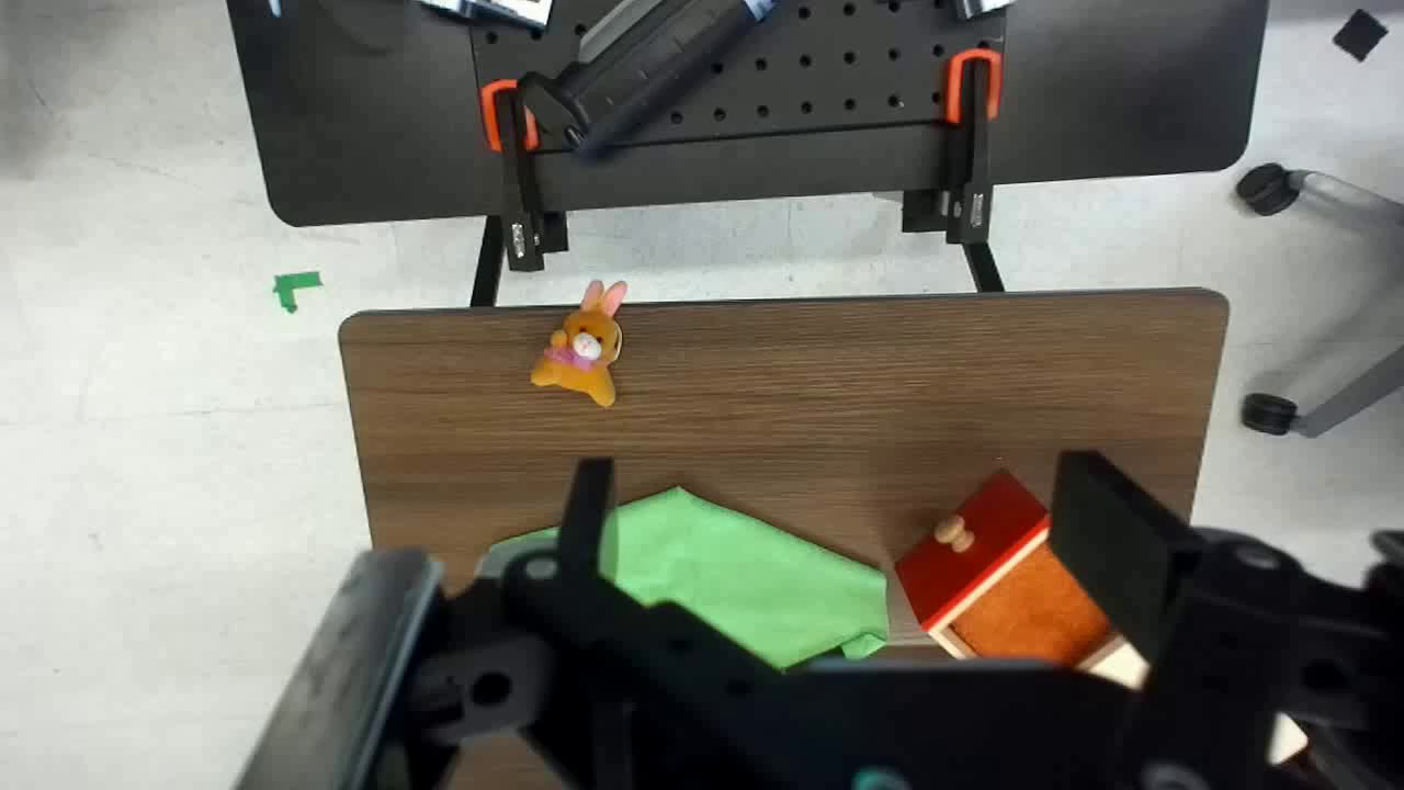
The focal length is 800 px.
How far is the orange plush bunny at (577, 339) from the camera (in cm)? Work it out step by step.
Actual size ≈ 4.8 cm
Edge pixels: (551, 336), (621, 345)
Apparent size = sqrt((621 - 551)^2 + (345 - 336)^2) = 71 px
Distance from the camera = focal length * actual size / apparent size = 800 * 4.8 / 71 = 54.1 cm
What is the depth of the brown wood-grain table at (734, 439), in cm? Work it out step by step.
Actual size ≈ 64.5 cm
Edge pixels: (359, 454), (1207, 421)
Apparent size = sqrt((1207 - 359)^2 + (454 - 421)^2) = 849 px
Distance from the camera = focal length * actual size / apparent size = 800 * 64.5 / 849 = 60.8 cm
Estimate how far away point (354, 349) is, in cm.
57.8
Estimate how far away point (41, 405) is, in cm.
133.0
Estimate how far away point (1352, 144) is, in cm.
117.1
